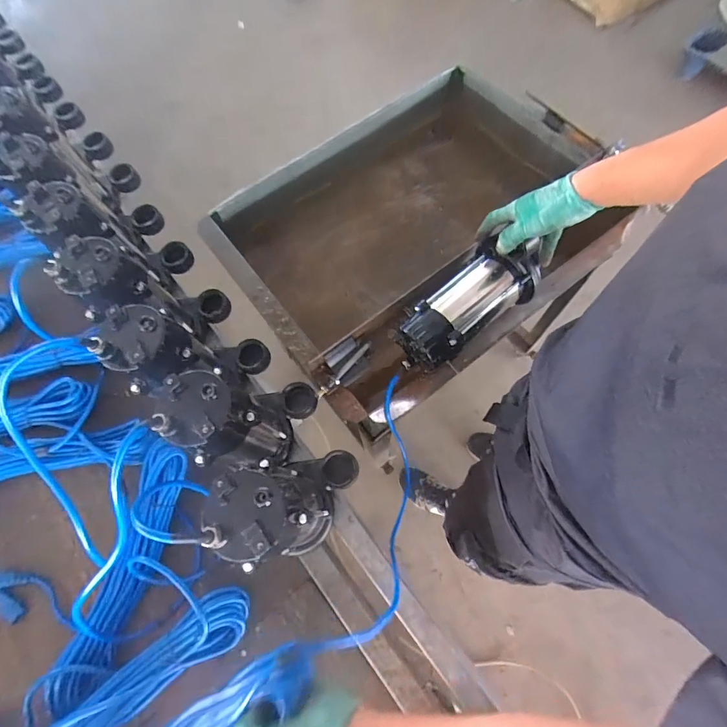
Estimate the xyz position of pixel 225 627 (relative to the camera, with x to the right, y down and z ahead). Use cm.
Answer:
(-18.3, 35.1, 52.9)

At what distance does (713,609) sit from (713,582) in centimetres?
1.5

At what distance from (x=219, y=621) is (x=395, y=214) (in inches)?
32.82

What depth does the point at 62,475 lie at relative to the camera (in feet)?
2.083

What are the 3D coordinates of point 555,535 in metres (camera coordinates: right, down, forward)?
(0.220, 0.197, 0.457)

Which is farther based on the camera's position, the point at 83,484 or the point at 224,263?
the point at 224,263

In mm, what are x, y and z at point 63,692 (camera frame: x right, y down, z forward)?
(-373, 409, 496)

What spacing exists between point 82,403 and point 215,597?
1.242 ft

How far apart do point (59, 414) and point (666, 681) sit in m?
1.564

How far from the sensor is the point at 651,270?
294 millimetres

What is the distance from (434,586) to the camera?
1.257 m

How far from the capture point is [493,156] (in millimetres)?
1000

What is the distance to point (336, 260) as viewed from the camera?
0.898 metres

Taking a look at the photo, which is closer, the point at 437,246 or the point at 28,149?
the point at 28,149

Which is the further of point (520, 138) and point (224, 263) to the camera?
point (520, 138)

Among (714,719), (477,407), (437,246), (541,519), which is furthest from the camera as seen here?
(477,407)

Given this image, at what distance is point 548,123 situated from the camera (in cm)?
85.3

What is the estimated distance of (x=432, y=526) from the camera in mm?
1329

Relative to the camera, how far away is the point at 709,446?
0.197 m

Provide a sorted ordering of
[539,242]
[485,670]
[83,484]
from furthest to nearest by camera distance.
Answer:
1. [485,670]
2. [83,484]
3. [539,242]

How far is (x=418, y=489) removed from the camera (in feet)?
4.113

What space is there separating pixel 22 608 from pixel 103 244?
20.89 inches

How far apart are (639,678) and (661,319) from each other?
4.343 ft
